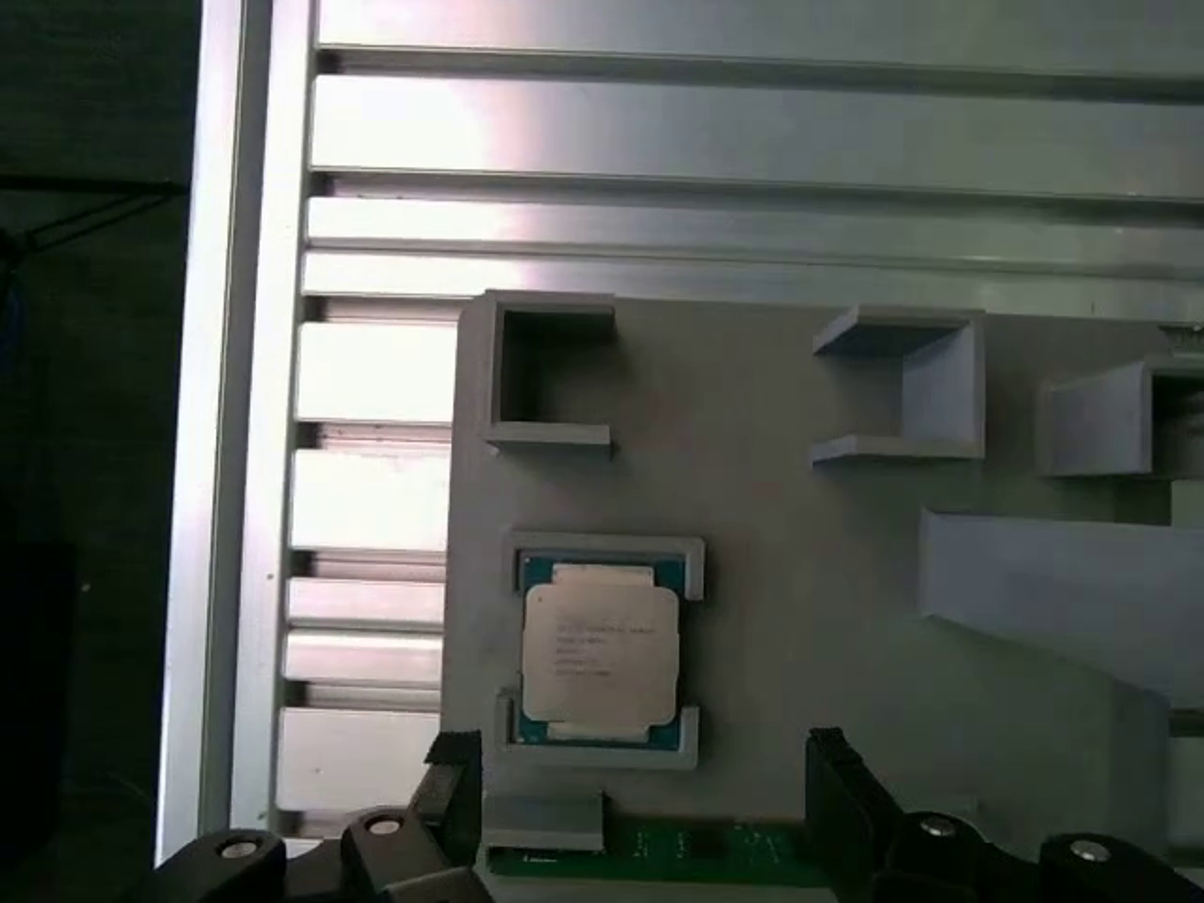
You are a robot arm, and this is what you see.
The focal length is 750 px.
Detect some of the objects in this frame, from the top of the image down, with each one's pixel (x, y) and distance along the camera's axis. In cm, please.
gray plastic fixture plate: [807, 616]; 22.2 cm
green circuit board: [642, 849]; 20.4 cm

